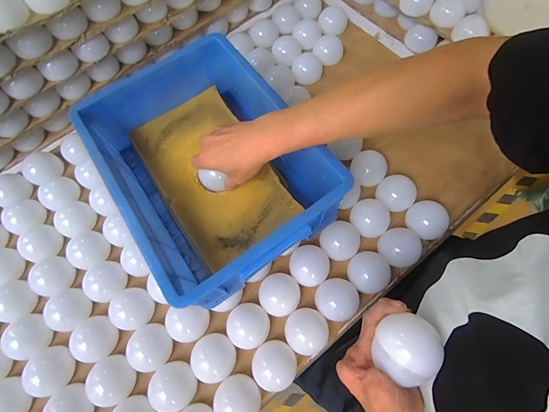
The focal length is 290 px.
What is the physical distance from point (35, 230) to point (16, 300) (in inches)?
4.62

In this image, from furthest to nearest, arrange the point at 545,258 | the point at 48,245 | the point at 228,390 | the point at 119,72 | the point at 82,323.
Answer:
the point at 119,72 > the point at 48,245 > the point at 82,323 > the point at 228,390 > the point at 545,258

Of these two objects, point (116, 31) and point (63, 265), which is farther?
point (116, 31)

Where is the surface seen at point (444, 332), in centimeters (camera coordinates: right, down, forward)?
(17.8, 13.2, 30.5)

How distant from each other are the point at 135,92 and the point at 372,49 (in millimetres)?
512

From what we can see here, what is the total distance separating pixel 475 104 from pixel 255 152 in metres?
0.23

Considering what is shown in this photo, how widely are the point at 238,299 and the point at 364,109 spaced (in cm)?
33.5

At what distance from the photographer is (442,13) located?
0.59 metres

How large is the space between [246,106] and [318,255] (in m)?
0.29

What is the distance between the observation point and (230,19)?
27.68 inches

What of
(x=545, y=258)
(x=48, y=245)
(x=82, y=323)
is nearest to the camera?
(x=545, y=258)

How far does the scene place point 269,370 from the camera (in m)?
0.41

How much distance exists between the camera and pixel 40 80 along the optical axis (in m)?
0.53

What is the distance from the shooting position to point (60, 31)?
505 mm

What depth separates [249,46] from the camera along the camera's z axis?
653mm

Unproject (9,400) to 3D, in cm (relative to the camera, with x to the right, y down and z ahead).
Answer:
(-38.5, 28.2, 42.2)

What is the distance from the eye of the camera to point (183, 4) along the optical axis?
0.60 metres

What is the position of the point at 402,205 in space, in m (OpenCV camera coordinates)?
(0.221, -0.001, 0.503)

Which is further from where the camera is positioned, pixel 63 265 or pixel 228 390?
pixel 63 265

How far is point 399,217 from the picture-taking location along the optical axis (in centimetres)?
51.1

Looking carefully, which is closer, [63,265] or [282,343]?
[282,343]

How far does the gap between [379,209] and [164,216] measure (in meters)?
0.37

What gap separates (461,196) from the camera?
0.53m
